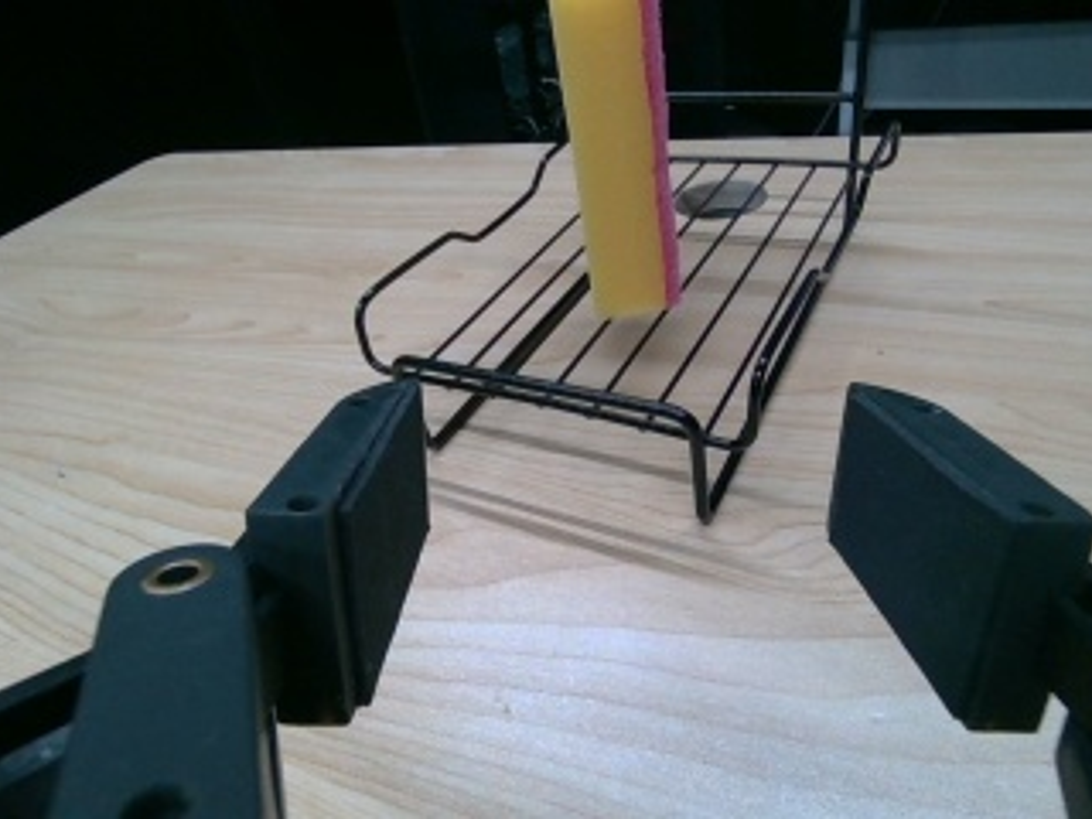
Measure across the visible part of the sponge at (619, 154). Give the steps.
Actual size: about 2.7 cm
Edges: (576, 160), (664, 149)
Size in the image = sqrt((664 - 576)^2 + (160 - 149)^2) = 89 px
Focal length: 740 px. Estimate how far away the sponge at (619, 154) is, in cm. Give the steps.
Distance from the camera = focal length * actual size / size in the image = 740 * 2.7 / 89 = 22.4 cm
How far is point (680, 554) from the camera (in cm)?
22.0
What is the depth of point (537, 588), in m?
0.220
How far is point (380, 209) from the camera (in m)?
0.477
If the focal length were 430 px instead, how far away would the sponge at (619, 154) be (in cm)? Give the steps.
Distance from the camera = focal length * actual size / size in the image = 430 * 2.7 / 89 = 13.0 cm
